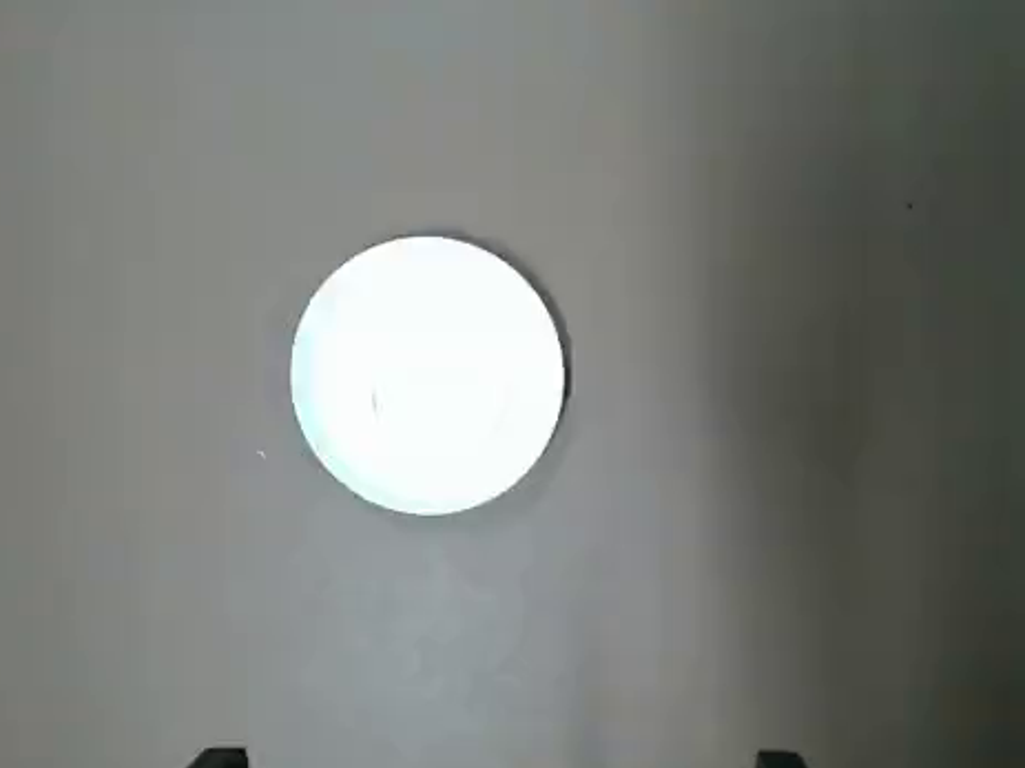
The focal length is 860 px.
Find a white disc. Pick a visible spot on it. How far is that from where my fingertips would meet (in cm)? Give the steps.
Where the fingertips would meet: at (507, 764), depth ≈ 15.6 cm
White disc: at (428, 353), depth ≈ 58.8 cm
Ahead = object depth − fingertip depth = 58.8 − 15.6 = 43.2 cm
Right of the fingertips ≈ -7.7 cm
Down from the fingertips ≈ -14.2 cm
Straight-line distance = √(ahead² + right² + down²) = √(43.2² + (-7.7)² + (-14.2)²) = 46.1 cm
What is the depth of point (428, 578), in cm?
61.1
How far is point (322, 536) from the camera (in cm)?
61.1
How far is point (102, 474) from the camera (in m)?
0.613
